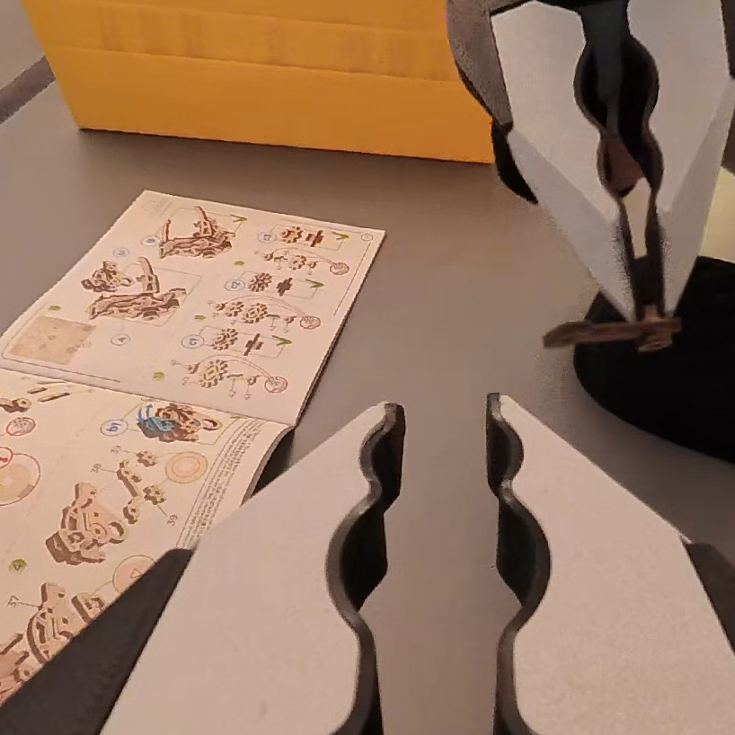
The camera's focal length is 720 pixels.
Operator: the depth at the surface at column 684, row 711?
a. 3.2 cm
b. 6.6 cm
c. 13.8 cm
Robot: b
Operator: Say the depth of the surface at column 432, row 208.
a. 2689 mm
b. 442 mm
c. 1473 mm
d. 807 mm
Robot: b
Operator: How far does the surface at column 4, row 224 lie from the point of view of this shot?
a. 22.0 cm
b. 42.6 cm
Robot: b
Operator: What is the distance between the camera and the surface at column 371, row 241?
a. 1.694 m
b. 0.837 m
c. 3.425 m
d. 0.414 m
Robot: d
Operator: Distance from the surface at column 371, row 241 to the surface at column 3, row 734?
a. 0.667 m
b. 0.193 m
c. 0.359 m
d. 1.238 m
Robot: c
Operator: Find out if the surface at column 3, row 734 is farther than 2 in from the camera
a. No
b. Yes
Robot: b
